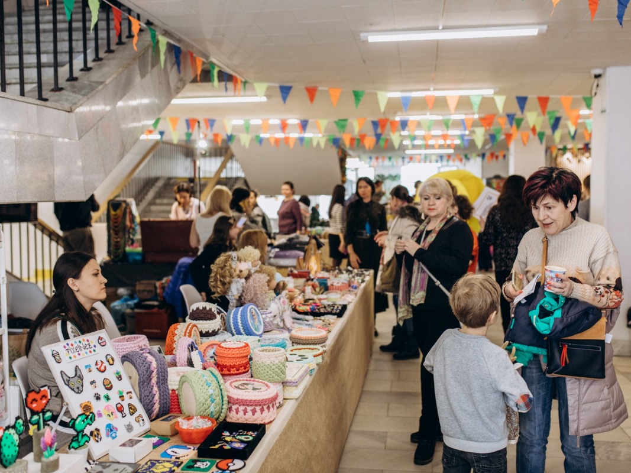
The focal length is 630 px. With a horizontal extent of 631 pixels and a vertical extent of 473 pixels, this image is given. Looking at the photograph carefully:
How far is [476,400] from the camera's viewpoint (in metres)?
2.53

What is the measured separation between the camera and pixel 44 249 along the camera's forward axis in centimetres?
1049

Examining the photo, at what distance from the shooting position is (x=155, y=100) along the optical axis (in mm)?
5627

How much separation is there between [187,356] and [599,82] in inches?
228

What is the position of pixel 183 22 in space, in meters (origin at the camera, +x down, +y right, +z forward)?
(-1.68, -1.03, 4.91)

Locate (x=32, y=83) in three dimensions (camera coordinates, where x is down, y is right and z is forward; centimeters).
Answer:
(-126, -232, 512)

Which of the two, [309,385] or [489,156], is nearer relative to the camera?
[309,385]

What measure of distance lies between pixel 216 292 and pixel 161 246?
4025mm

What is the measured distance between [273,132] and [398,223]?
9661 mm

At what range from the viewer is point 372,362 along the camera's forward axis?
239 inches

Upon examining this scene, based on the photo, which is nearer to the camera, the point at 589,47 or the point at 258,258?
the point at 258,258

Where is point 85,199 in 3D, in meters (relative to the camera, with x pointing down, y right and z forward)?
(-0.25, -1.56, 4.24)

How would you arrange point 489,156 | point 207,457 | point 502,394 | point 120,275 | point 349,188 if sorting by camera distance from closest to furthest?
point 207,457
point 502,394
point 120,275
point 489,156
point 349,188

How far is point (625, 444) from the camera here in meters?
4.02

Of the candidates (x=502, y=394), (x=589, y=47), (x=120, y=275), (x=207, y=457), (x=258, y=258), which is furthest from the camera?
(x=120, y=275)

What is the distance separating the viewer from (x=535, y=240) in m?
2.81

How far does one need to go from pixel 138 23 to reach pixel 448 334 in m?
3.41

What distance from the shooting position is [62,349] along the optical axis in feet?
6.61

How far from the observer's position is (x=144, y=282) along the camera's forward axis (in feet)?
23.1

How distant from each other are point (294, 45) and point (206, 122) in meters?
6.65

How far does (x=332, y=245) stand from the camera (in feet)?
26.3

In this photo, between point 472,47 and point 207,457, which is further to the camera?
point 472,47

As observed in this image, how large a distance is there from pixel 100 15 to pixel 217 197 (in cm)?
222
